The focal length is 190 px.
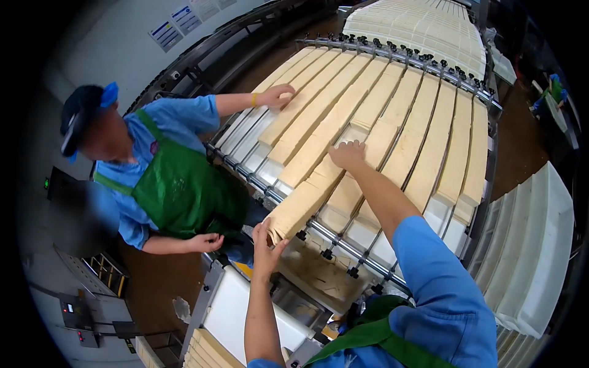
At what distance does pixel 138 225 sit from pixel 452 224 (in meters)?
1.025

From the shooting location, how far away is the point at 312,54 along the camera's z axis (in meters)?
0.851

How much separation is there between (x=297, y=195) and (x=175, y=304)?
2.552 metres

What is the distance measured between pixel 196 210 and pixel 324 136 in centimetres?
52.4

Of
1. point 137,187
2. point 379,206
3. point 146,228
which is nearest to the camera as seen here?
point 379,206

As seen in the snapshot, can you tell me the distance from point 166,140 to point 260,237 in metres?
0.448

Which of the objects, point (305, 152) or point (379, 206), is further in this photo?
point (305, 152)

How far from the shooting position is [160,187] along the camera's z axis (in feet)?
1.537

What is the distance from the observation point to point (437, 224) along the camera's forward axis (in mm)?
458

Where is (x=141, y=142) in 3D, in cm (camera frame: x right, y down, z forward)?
(-49.7, -15.5, 41.4)

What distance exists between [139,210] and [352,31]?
1708 mm

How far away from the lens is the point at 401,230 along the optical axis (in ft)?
0.930

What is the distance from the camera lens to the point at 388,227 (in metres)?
0.333

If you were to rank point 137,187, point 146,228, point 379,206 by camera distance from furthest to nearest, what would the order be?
point 146,228, point 137,187, point 379,206

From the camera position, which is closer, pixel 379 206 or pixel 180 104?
pixel 379 206

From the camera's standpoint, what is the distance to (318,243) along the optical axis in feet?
4.205

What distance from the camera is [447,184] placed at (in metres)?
0.440

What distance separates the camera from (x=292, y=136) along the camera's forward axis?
671 millimetres

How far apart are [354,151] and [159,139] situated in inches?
24.54

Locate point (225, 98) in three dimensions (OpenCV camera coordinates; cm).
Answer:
(-30.4, -37.9, 65.5)

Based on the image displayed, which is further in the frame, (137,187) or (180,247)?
(180,247)

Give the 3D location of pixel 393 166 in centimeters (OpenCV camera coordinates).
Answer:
(28.2, -7.7, 51.8)

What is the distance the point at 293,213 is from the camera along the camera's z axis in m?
0.493
